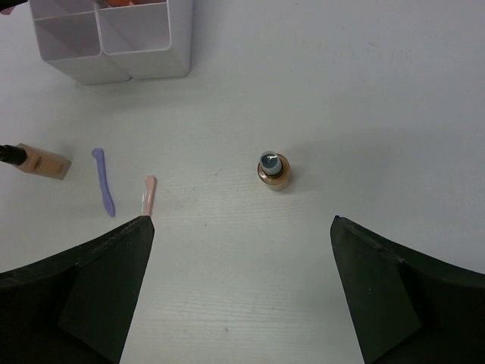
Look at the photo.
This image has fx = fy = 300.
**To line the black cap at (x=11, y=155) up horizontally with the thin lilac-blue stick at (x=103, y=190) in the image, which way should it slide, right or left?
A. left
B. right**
B

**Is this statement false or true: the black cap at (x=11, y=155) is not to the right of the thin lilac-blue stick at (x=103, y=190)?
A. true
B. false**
A

